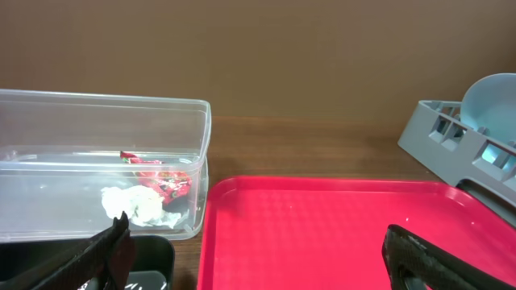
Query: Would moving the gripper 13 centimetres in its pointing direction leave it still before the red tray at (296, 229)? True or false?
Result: True.
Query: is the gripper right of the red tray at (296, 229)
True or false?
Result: False.
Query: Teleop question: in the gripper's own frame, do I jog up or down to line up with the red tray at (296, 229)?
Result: Down.
